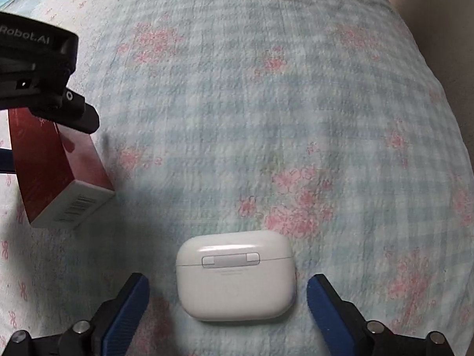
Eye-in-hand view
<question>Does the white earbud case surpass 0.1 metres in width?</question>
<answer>no</answer>
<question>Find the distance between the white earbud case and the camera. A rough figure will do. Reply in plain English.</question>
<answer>0.11 metres, roughly.</answer>
